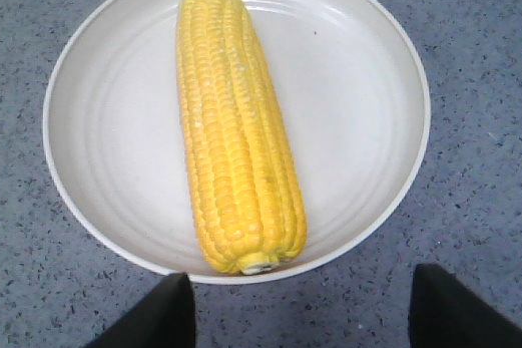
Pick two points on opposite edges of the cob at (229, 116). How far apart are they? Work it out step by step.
Actual span ≈ 4.6 cm
Opposite edges: (183, 124), (279, 108)
Apparent span = √((279 - 183)² + (124 - 108)²) = 97 px
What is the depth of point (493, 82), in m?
0.292
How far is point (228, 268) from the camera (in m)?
0.210
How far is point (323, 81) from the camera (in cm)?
28.3
